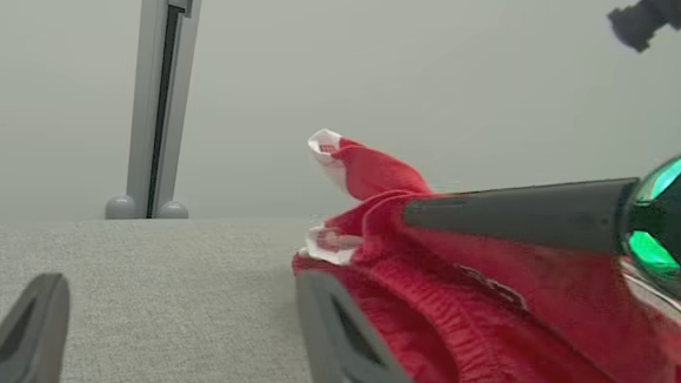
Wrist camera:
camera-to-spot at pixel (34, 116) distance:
62.4 cm
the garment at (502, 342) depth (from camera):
26.6 cm
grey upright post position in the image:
(167, 12)
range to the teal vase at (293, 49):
Not in view
